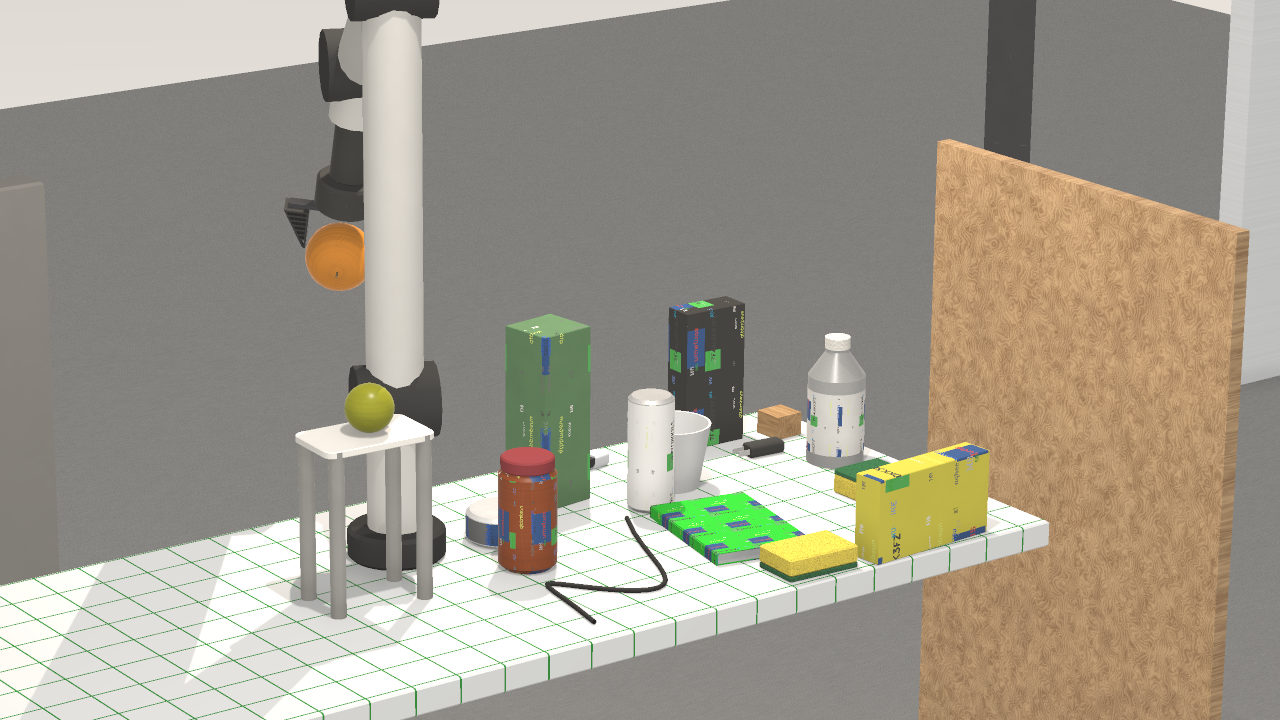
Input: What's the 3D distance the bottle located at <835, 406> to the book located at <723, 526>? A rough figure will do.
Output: 0.3 meters.
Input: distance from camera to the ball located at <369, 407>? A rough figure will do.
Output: 3.9 meters.
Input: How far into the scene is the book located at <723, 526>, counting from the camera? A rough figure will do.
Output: 4.2 meters.
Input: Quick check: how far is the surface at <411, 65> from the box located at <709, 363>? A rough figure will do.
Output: 0.7 meters.
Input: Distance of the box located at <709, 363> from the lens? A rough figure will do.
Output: 4.5 meters.
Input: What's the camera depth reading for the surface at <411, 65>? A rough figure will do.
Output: 4.0 meters.
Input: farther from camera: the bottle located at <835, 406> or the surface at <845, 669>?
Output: The surface at <845, 669>.
